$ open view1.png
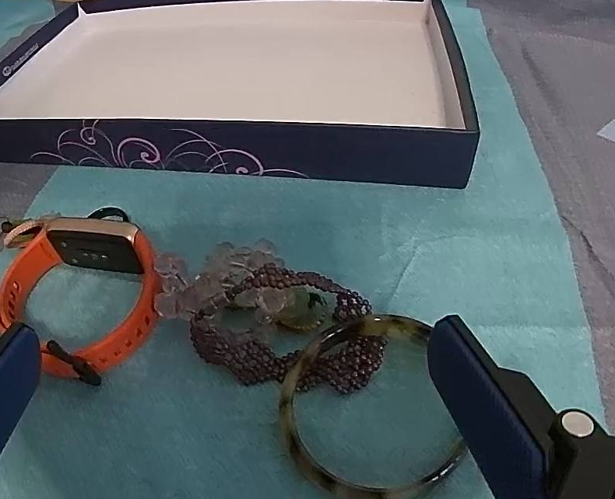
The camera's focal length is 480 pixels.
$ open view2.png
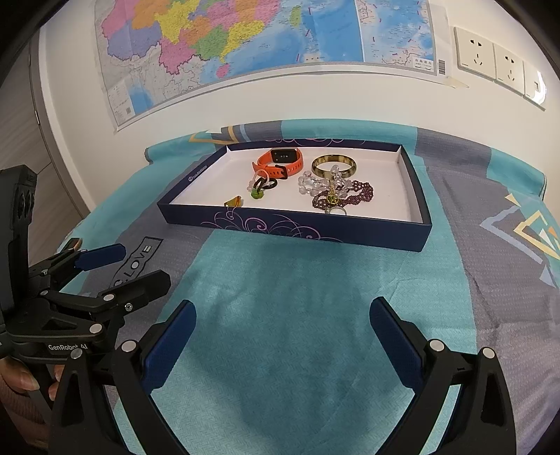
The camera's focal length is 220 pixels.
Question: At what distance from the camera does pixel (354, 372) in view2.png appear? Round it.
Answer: 11 cm

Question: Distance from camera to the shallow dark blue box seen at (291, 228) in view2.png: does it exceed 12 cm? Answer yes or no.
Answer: yes

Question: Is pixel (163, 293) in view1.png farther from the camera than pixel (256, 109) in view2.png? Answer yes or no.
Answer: no

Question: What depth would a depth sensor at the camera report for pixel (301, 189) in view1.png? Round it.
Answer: 21 cm

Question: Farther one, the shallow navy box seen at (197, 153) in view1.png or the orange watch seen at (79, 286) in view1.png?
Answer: the shallow navy box

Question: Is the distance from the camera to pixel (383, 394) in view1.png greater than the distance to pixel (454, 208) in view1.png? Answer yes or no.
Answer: no

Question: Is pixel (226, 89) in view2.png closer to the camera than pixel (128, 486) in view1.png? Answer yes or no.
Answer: no

